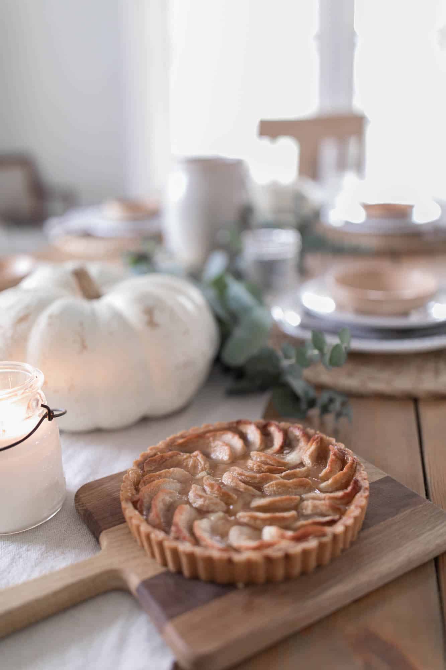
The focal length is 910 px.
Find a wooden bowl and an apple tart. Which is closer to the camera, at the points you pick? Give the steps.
Wooden bowl: pixel (381, 288), depth ≈ 135.1 cm
Apple tart: pixel (245, 501), depth ≈ 93.2 cm
Depths: 93.2 < 135.1
Closer to the camera: apple tart
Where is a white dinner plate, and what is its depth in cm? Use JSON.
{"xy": [97, 224], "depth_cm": 190.8}
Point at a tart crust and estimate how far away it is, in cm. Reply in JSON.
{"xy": [253, 559], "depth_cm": 86.0}
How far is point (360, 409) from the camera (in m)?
1.184
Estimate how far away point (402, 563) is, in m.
0.902
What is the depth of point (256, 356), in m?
1.229
